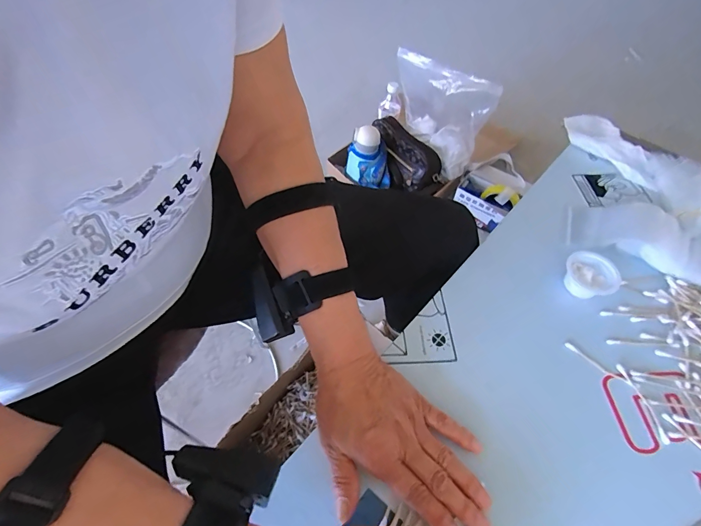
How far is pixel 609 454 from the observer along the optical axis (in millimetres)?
324

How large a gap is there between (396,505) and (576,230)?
15.17 inches

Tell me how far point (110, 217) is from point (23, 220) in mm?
38

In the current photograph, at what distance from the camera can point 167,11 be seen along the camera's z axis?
175mm

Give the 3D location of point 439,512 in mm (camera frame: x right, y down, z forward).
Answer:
(68, 191, 284)

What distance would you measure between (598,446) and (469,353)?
0.130 meters

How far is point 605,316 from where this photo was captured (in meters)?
0.398

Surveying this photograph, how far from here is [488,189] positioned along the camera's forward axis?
993mm

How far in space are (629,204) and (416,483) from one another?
1.431ft

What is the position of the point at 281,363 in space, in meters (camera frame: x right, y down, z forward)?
(-0.154, 0.223, 0.826)

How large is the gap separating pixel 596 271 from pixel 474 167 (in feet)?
2.345

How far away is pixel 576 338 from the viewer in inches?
15.12

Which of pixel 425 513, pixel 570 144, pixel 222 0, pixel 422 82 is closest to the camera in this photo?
pixel 222 0

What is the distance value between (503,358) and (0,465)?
38.1cm

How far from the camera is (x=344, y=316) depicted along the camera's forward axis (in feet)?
1.077

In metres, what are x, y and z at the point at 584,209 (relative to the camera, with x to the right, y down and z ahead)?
(0.312, -0.071, 0.497)

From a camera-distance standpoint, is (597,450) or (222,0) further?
(597,450)

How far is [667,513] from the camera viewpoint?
0.300 meters

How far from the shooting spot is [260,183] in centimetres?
30.9

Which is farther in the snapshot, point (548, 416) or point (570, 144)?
point (570, 144)

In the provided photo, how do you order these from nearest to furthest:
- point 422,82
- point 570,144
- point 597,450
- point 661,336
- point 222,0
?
point 222,0 → point 597,450 → point 661,336 → point 570,144 → point 422,82

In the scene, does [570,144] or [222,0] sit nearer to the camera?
[222,0]

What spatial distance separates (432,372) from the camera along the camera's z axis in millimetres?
366
